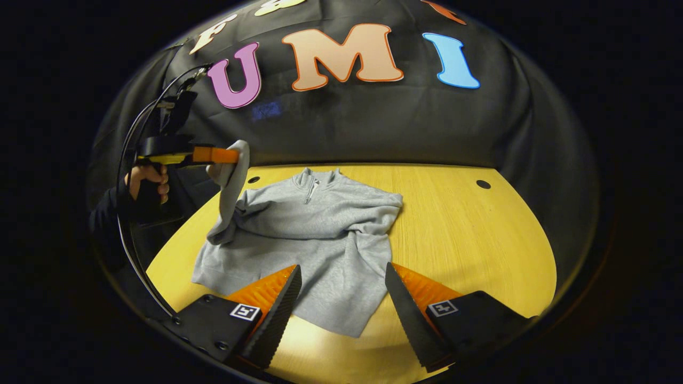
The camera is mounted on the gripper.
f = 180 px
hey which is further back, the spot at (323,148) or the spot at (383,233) the spot at (323,148)
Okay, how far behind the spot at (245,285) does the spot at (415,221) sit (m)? 0.114m
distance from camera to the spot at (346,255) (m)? 0.272m
